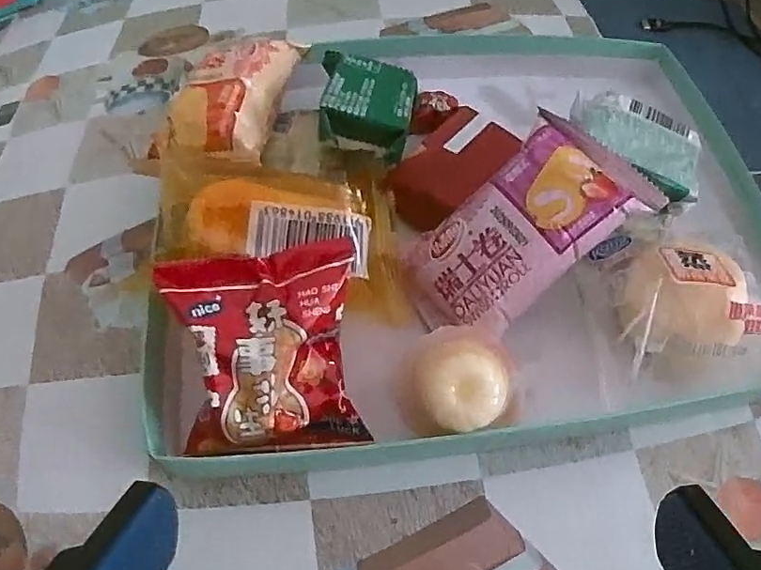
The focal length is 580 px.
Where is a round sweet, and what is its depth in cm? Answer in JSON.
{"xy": [460, 377], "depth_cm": 19.1}
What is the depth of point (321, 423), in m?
0.204
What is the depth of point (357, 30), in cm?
35.6
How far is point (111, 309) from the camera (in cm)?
24.8
